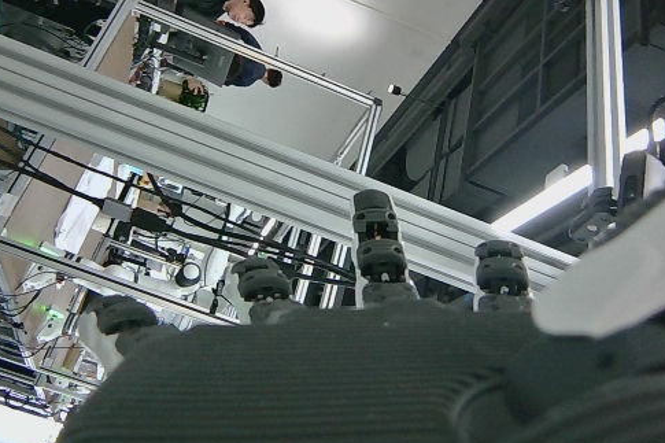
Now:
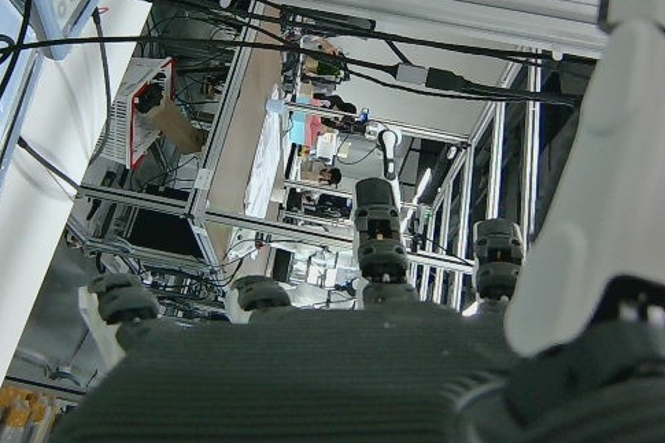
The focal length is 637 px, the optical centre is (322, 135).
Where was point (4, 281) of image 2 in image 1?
out of view
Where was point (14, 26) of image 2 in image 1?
out of view
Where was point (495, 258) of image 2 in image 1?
on the gripper
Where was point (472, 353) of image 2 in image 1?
on the gripper
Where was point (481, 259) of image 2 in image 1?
on the gripper
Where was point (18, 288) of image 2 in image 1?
out of view
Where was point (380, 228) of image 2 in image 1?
on the gripper
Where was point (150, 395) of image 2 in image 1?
on the gripper
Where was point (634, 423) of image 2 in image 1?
on the gripper
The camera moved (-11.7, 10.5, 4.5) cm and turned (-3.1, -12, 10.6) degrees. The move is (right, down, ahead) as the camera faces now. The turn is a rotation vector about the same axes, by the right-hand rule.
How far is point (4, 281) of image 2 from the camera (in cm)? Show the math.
In image 1: out of view, so can't triangulate
Estimated depth ≈ 88.3 cm
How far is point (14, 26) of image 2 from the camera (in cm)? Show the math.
In image 1: out of view, so can't triangulate
Estimated depth ≈ 72.4 cm
